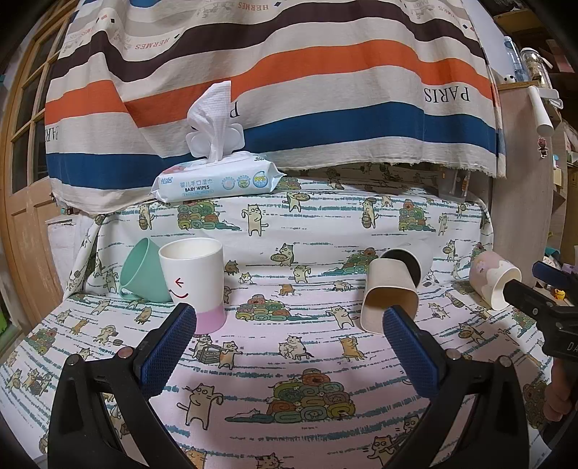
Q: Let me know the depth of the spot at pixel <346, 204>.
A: 36.5cm
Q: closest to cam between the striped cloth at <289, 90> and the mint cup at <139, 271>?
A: The mint cup
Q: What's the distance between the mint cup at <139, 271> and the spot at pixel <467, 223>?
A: 66.8cm
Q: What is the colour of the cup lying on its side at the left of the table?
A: The cup is mint green.
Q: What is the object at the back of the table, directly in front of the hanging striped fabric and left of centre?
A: It is a pack of baby wipes.
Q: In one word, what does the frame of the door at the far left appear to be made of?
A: Wood
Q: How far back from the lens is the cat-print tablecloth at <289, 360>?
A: 21.0cm
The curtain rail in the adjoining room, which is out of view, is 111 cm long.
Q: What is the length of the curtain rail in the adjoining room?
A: The curtain rail in the adjoining room is 111 cm long.
